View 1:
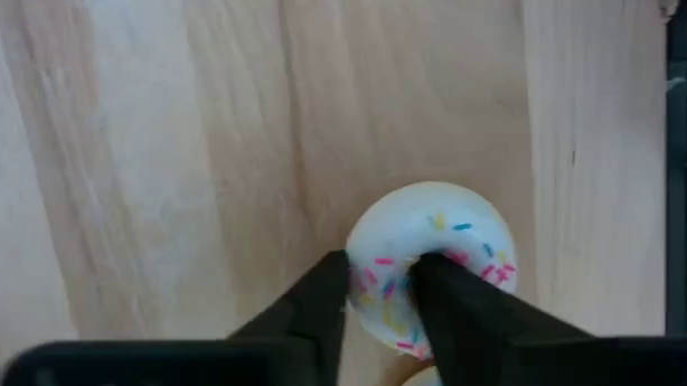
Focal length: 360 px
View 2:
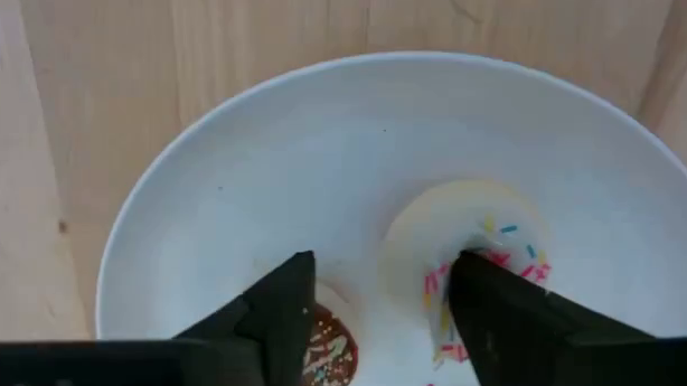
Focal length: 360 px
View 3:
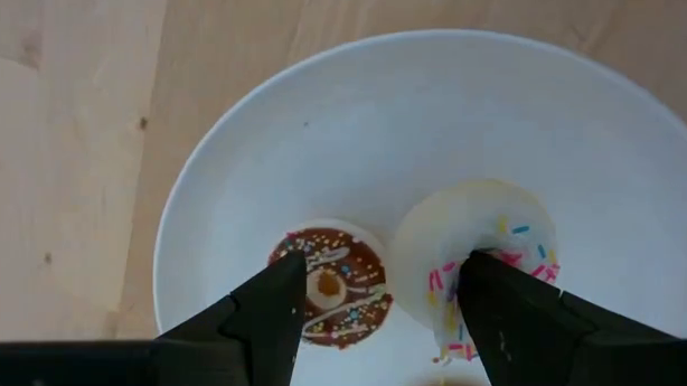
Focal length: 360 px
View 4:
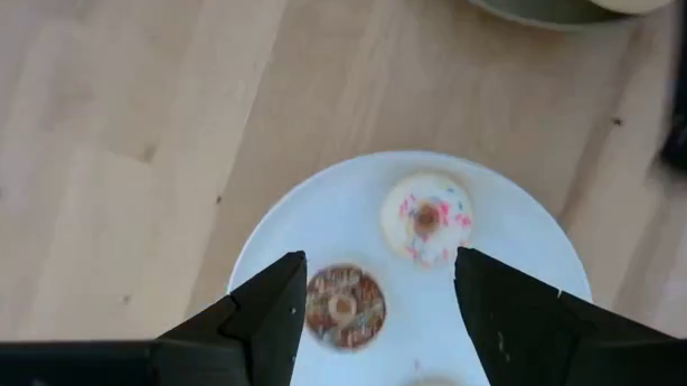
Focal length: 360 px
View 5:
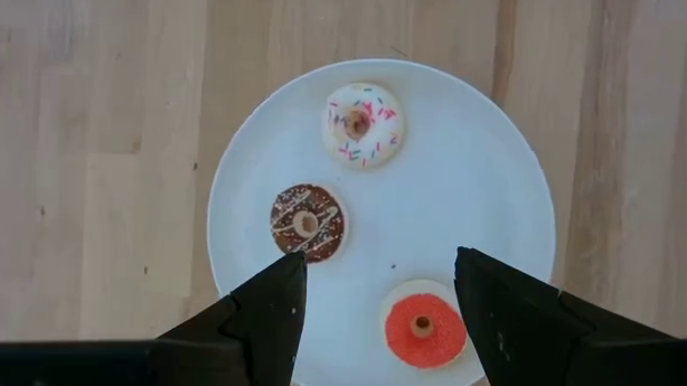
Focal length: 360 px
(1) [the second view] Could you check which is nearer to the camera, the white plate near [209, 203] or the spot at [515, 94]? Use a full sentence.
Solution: Weighing the white plate near [209, 203] against the spot at [515, 94] for camera distance, the nearer is the spot at [515, 94].
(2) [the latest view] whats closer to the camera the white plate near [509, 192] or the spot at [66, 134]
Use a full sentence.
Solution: The white plate near [509, 192] and the spot at [66, 134] differ in depth, and the closer of them is the white plate near [509, 192].
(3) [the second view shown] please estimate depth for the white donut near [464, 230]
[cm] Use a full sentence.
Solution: The z-distance from the camera to the white donut near [464, 230] is 10.9 cm.
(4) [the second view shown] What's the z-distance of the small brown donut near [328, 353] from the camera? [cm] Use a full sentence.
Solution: Along the camera's viewing axis, the small brown donut near [328, 353] is 11.4 cm out.
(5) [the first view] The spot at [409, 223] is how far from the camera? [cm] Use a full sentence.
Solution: The camera is separated from the spot at [409, 223] by 9.2 cm.
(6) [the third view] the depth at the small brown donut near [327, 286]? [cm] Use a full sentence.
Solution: The estimated depth of the small brown donut near [327, 286] from the camera is 12.5 cm.
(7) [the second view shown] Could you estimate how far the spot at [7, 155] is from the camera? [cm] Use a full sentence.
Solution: Looking through the camera, the spot at [7, 155] is about 12.7 cm away.
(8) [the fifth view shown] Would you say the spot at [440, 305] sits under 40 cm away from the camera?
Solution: Yes.
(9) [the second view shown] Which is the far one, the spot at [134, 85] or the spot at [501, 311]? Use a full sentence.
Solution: Comparing the spot at [134, 85] with the spot at [501, 311], the object at greater depth is the spot at [134, 85].
